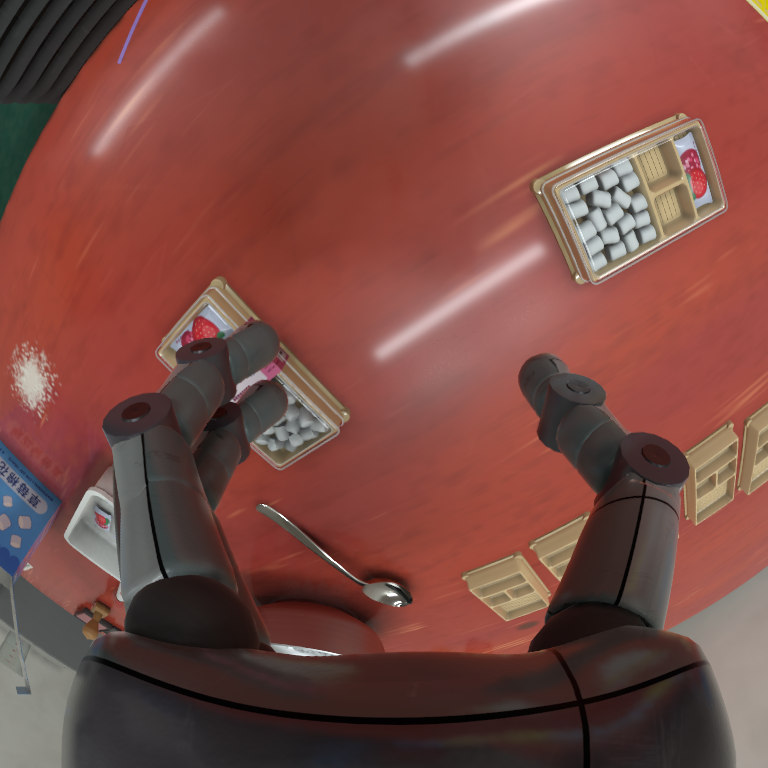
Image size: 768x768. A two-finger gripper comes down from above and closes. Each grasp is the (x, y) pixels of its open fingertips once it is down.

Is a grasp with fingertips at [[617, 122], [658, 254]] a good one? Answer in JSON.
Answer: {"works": true}

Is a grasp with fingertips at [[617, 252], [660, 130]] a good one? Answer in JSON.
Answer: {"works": false, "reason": "too_narrow"}

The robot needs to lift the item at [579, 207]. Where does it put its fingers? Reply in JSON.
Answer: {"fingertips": [[607, 124], [657, 257]]}

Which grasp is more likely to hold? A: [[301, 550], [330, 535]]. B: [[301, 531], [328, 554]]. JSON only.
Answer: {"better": "A", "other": "too_narrow"}

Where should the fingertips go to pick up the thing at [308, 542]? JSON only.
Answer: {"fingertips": [[319, 559], [351, 552]]}

